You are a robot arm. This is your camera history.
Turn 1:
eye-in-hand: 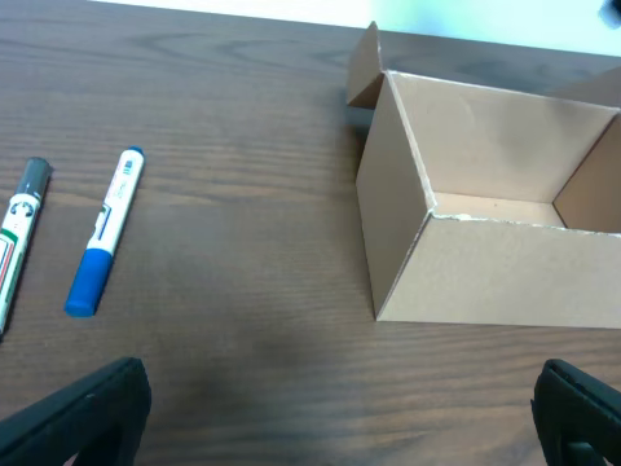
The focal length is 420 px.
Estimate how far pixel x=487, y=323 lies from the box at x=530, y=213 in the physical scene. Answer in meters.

0.146m.

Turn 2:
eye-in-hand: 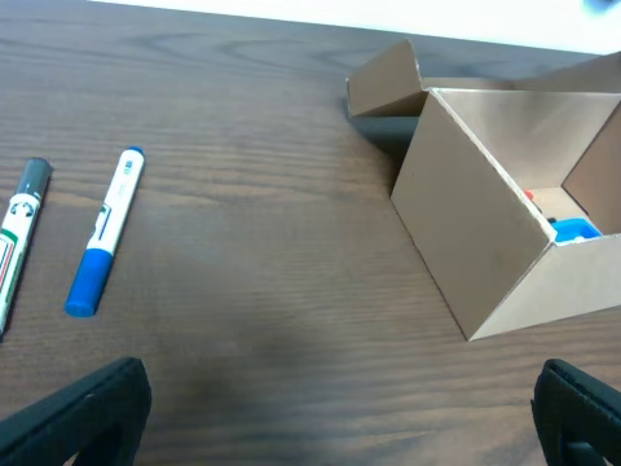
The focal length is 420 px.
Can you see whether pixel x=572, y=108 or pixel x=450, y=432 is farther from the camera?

Pixel x=572, y=108.

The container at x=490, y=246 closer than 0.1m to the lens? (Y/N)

N.

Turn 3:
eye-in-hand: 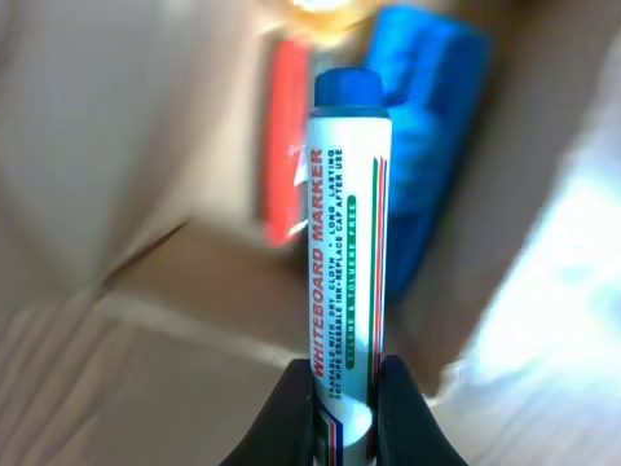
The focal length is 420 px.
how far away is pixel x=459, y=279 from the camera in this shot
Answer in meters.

0.180m.

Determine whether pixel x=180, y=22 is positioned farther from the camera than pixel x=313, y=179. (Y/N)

Y.

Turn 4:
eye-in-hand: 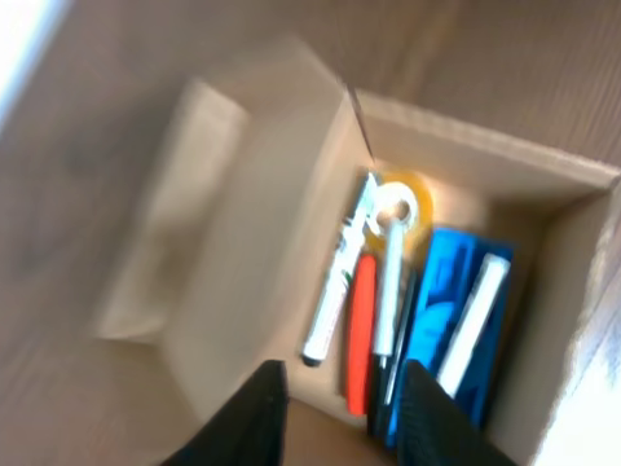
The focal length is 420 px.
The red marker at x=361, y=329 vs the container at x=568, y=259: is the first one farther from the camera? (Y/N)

Y.

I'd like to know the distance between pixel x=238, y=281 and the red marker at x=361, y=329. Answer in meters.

0.087m.

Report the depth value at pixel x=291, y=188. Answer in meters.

0.223m.

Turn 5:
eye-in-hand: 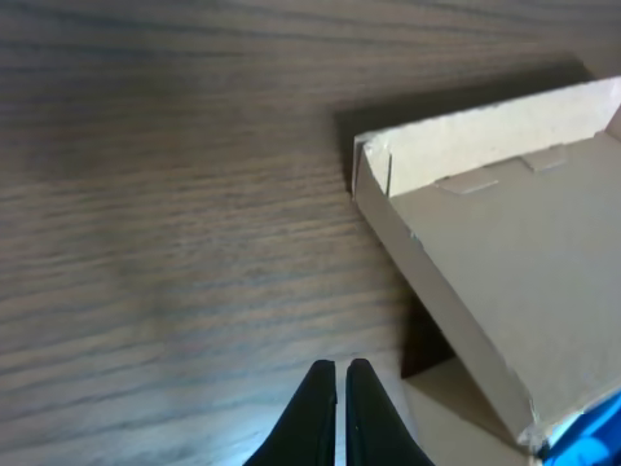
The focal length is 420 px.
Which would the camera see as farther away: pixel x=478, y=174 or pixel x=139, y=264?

Pixel x=478, y=174.

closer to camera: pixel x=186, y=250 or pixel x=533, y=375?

Pixel x=533, y=375.

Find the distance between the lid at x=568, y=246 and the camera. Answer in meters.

0.205m.

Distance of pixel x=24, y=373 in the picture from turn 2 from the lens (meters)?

0.215m.

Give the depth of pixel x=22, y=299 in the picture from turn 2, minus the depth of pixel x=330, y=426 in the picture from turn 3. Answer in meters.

0.157m.

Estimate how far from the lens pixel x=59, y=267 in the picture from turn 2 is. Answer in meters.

0.258m.

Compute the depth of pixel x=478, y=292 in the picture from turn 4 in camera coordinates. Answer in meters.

0.239m.

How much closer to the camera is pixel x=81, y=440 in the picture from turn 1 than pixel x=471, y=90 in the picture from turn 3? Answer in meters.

0.129m.

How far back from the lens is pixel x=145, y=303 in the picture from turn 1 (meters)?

0.249m.

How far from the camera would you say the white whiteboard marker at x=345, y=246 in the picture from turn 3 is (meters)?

0.076m.

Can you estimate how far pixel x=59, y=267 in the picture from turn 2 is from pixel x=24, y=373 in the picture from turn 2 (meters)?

0.066m.

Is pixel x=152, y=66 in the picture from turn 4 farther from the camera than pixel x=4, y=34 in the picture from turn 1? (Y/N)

N.

